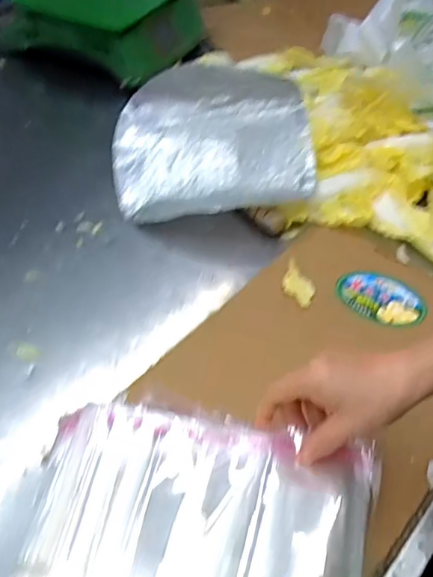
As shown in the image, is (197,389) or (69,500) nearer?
(69,500)

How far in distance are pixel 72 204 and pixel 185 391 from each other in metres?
0.304

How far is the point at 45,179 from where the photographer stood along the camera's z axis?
2.469 ft

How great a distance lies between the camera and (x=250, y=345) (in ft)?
1.932

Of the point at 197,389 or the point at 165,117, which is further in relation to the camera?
the point at 165,117

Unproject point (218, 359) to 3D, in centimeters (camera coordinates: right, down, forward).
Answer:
(0.3, 7.6, 58.3)

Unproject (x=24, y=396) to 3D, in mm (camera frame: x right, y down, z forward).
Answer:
(-185, 104, 537)

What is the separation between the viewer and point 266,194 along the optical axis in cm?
68.4

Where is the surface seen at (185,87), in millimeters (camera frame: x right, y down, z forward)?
(-41, -266, 723)

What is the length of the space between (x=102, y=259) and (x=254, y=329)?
19.8cm

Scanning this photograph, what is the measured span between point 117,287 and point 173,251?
0.079 meters

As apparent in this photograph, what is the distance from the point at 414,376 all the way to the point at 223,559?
17.9 centimetres

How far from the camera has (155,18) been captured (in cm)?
87.3

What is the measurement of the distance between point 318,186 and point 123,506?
45.0cm

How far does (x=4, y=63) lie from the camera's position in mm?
886

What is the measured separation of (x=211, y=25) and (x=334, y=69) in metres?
0.325

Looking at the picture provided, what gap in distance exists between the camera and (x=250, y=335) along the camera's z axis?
1.934 feet

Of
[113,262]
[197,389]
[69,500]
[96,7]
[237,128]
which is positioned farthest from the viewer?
[96,7]

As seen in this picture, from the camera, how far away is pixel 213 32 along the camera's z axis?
1.088 meters

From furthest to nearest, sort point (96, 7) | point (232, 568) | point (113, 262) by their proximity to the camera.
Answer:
point (96, 7), point (113, 262), point (232, 568)

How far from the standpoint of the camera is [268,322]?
590mm

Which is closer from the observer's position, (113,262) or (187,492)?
(187,492)

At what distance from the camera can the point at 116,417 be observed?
0.446 meters
